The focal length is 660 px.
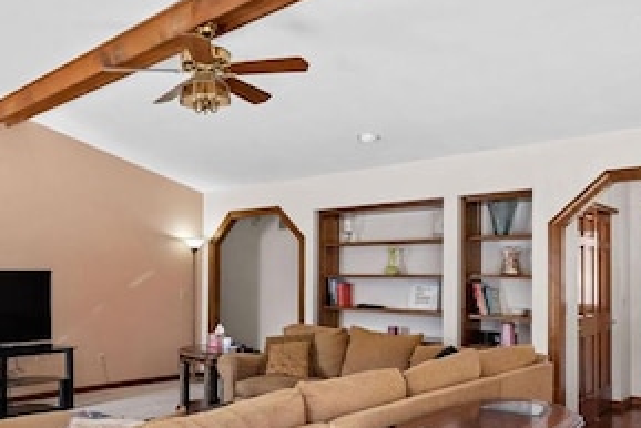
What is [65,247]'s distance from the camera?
628 centimetres

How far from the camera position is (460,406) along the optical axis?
308cm

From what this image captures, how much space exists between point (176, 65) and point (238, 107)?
1.06m

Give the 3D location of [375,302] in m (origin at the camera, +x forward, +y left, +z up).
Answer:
(6.79, -0.51, -0.91)

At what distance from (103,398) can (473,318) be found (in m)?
3.59

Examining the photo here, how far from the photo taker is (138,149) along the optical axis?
6.59 meters

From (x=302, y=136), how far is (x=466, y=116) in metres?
1.36

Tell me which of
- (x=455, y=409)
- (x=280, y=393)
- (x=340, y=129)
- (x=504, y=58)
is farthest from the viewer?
(x=340, y=129)

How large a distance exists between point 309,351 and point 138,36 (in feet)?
9.57

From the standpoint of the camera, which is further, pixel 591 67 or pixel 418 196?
pixel 418 196

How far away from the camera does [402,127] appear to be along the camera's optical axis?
542cm

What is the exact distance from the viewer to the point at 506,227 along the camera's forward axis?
590 cm

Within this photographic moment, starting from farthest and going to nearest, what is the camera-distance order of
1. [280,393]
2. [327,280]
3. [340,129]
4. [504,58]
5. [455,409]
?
[327,280]
[340,129]
[504,58]
[455,409]
[280,393]

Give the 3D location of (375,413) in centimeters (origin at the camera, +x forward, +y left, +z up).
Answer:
(264, -21, -80)

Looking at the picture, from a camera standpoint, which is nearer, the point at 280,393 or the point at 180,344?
the point at 280,393

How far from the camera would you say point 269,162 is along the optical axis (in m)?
6.54

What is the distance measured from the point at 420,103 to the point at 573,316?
6.97 ft

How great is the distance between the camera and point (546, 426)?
8.81 feet

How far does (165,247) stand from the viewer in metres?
7.35

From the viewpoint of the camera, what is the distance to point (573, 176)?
5358 millimetres

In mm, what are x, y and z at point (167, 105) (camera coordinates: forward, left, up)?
(5310, 1270, 881)

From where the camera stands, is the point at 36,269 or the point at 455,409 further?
the point at 36,269

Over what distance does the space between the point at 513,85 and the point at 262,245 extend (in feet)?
14.2
